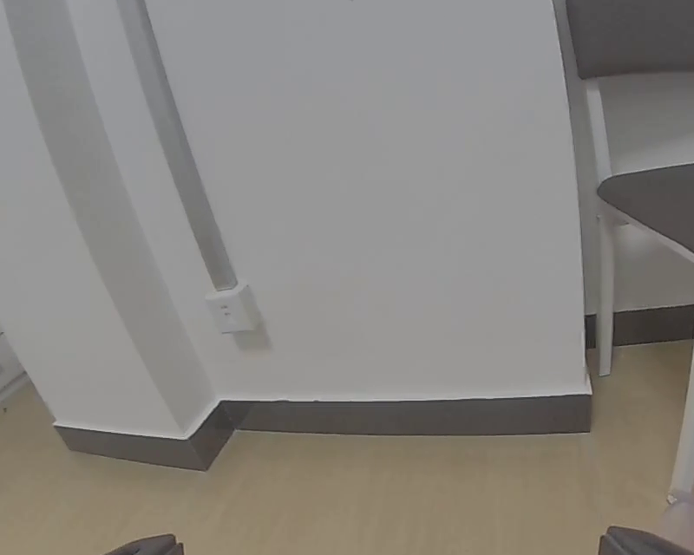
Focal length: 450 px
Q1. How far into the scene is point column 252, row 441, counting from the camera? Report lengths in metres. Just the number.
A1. 0.980

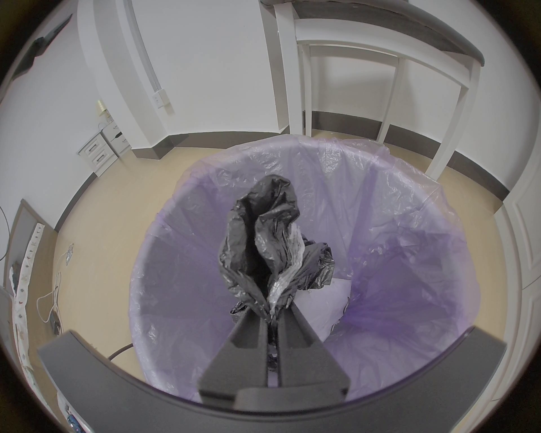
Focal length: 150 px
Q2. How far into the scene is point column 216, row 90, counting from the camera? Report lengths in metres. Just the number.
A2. 0.417

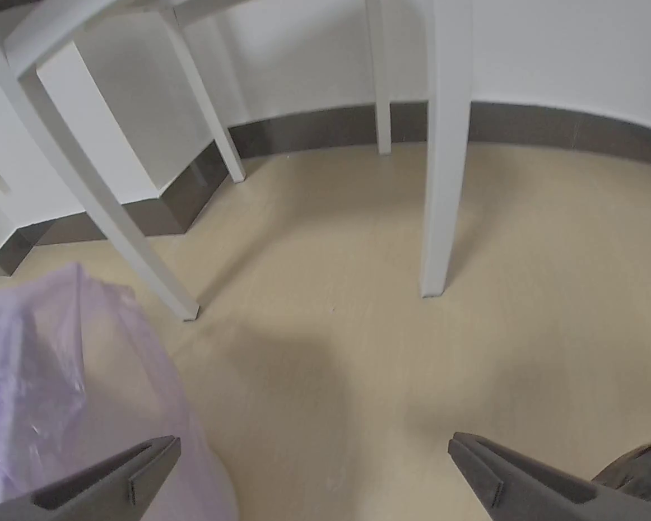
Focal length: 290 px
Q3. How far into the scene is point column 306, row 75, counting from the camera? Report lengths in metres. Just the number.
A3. 0.553

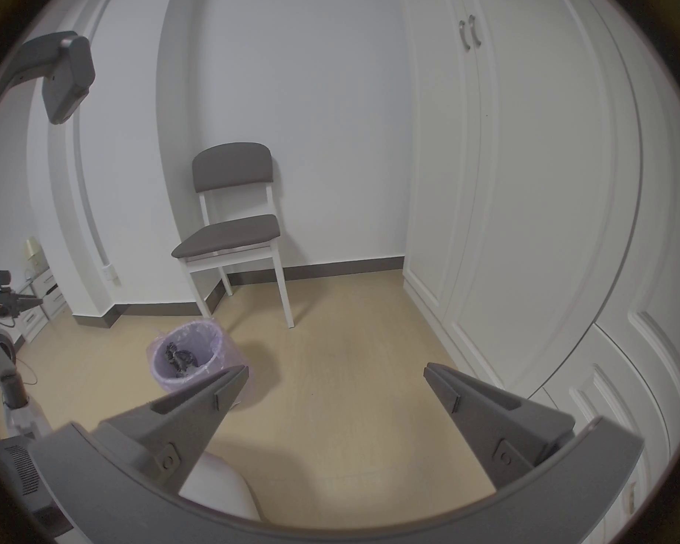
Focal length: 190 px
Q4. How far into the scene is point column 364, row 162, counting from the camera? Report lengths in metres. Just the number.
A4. 0.907

